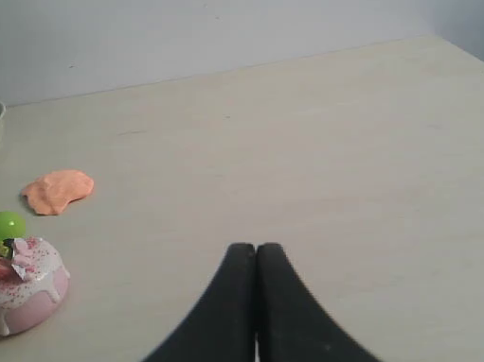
Input: sideways move needed to align with the clay seen at (x=59, y=191) (metres)?
Output: 0.187 m left
Input: How far in front of the end effector tip, along its axis, is the clay seen at (x=59, y=191) (metres)?
Output: 0.319 m
